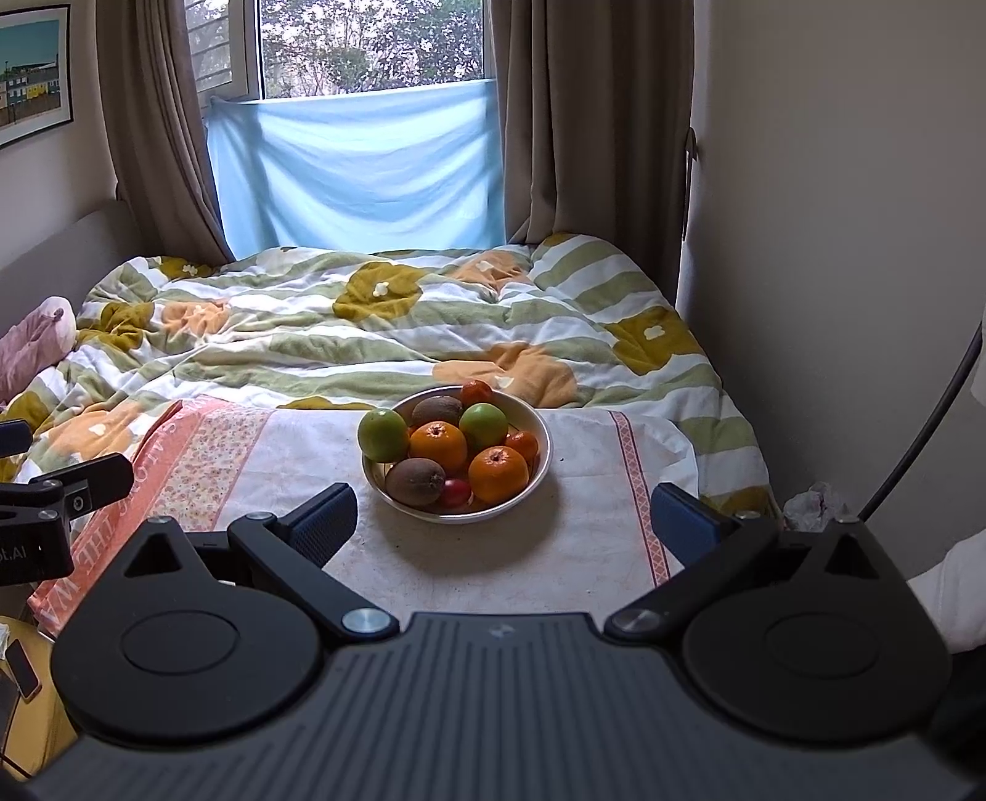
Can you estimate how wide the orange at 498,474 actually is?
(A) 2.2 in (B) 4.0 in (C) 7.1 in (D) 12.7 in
(A) 2.2 in
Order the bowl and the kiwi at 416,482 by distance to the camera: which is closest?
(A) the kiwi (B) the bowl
(A) the kiwi
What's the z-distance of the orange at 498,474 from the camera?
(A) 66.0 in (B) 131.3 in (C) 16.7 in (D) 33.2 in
(C) 16.7 in
